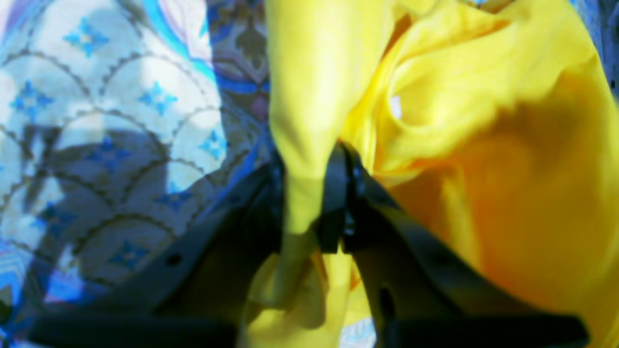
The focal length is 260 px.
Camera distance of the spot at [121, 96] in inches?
3.9
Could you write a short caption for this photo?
A dark gripper pinches yellow fabric above a blue-and-white patterned surface.
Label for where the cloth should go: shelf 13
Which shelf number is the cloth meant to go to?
The cloth is meant to go to shelf 13.
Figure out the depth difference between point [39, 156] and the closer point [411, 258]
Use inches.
0.9
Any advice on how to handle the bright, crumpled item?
Grip a fold gently
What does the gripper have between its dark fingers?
It has a fold of yellow fabric between its fingers.
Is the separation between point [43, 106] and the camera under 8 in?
yes
